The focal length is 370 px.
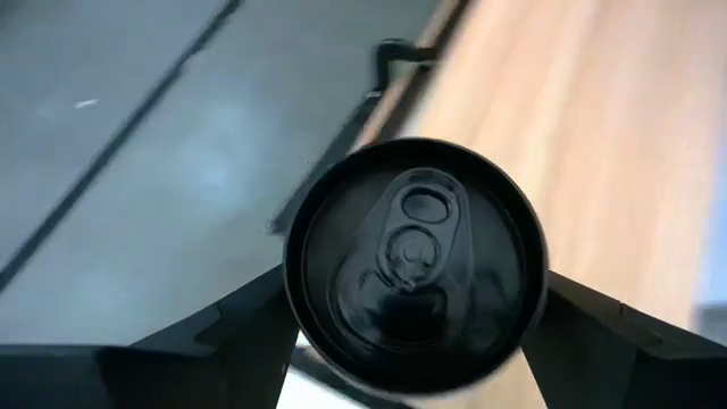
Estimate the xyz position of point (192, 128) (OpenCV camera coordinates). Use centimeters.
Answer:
(-72.3, -32.8, 151.5)

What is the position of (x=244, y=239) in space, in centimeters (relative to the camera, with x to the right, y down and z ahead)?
(-43.6, 11.1, 131.2)

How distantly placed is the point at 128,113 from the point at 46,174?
0.408 meters

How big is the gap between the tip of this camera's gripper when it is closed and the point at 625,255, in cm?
18.6

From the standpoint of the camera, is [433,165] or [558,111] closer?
[433,165]

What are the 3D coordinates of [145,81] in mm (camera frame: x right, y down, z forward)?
(-991, -569, 1633)

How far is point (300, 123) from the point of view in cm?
147.2

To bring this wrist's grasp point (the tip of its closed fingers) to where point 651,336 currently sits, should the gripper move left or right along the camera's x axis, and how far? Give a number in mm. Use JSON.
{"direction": "right", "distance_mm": 37}

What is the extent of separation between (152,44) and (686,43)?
6.615ft

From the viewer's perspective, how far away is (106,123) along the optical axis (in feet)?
5.139

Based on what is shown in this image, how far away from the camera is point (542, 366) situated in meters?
0.083

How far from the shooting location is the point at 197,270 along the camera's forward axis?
4.222 ft

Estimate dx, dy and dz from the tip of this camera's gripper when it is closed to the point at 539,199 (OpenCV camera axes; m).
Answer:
(0.103, -0.025, 0.130)

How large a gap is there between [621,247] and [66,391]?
0.869 ft

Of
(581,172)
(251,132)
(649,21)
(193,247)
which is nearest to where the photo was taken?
(581,172)

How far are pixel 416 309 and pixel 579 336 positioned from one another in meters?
0.032

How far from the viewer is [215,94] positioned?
157.0 centimetres

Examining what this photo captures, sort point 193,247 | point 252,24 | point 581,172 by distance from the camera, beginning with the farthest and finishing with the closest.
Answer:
1. point 252,24
2. point 193,247
3. point 581,172

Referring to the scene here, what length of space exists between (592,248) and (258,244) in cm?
119.8

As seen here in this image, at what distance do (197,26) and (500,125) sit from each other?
1903 mm

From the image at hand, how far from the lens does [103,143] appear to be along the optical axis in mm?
1526

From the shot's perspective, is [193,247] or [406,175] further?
[193,247]

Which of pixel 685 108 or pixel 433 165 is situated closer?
pixel 433 165

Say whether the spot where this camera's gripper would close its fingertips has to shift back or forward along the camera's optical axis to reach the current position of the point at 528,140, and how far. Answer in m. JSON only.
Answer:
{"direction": "forward", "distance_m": 0.144}

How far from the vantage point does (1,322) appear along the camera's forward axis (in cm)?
128.7

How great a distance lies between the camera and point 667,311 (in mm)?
208

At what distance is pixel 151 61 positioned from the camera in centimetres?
167.4
